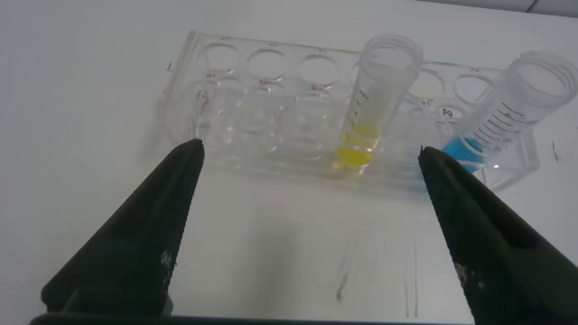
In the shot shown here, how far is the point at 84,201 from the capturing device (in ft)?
0.81

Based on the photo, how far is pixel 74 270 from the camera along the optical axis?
2.60 inches

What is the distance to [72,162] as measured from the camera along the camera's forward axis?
0.870 feet

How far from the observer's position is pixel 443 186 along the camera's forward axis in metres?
0.10

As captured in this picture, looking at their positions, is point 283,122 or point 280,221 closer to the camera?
point 280,221

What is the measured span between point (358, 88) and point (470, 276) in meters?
0.11

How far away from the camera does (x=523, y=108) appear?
0.14 meters

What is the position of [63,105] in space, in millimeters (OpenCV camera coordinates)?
(-226, -61, 294)

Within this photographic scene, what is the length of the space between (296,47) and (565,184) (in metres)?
0.28

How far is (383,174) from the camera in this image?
9.77 inches

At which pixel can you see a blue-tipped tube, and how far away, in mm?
(507, 113), 152 mm

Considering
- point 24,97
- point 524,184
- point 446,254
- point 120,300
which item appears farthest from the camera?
point 24,97

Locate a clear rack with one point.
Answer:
(262, 108)

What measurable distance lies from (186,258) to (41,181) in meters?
0.15

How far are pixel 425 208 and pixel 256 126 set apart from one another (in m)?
0.16

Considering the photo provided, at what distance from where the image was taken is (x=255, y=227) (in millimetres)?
233

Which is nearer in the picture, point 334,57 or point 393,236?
point 393,236

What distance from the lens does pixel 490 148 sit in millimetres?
178

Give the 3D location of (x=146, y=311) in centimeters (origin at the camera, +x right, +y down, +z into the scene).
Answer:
(-3.6, 3.7, 7.4)
